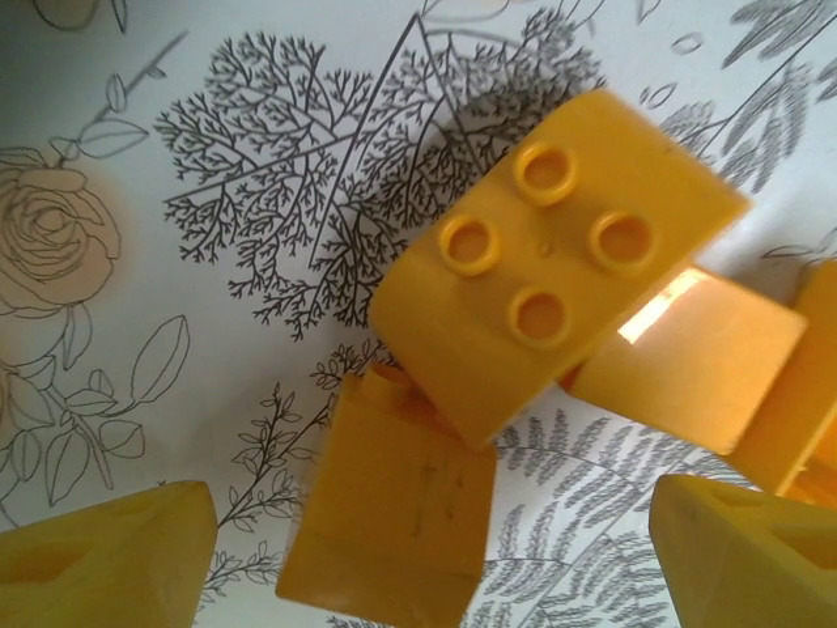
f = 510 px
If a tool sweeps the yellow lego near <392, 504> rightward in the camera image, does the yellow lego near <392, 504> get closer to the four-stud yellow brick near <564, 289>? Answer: yes
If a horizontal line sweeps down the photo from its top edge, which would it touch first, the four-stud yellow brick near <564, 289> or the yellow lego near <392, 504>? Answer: the four-stud yellow brick
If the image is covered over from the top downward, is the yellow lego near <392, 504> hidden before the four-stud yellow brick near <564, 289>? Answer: no
